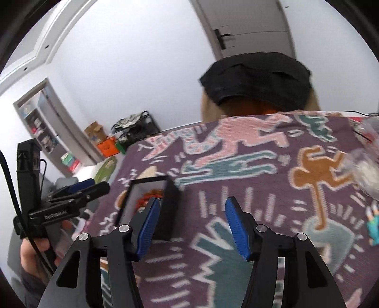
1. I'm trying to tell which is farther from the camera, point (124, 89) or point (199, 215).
Point (124, 89)
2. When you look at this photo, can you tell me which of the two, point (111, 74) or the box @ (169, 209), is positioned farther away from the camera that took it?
Point (111, 74)
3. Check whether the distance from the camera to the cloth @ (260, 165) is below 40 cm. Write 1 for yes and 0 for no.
1
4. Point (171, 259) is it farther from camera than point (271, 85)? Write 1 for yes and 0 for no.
0
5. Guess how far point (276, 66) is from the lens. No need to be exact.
Approximately 40 cm
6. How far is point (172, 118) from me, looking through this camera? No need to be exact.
Approximately 185 cm
